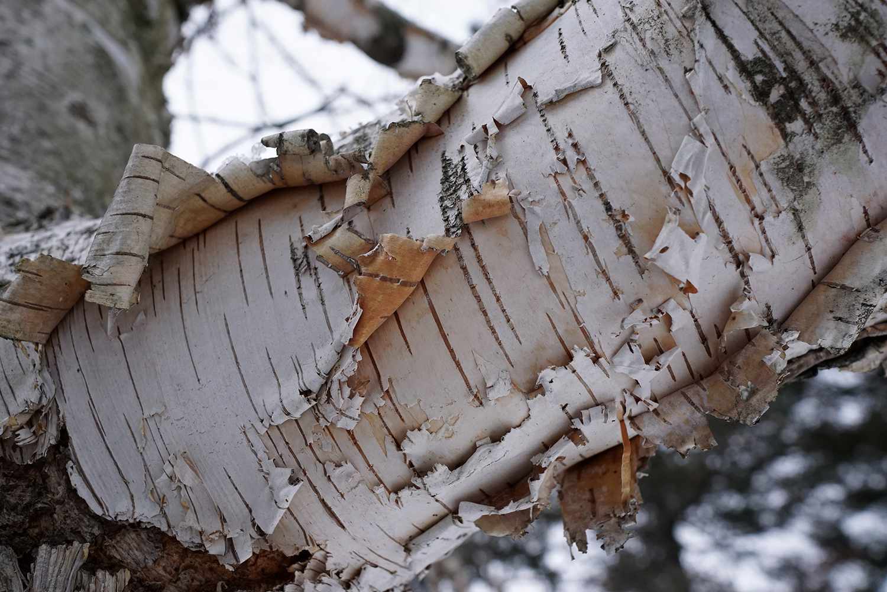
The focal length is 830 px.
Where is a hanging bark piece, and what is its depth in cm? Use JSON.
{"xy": [602, 497], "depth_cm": 40.4}
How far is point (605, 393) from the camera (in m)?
0.361
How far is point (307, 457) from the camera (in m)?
0.368
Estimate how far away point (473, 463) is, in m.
0.364
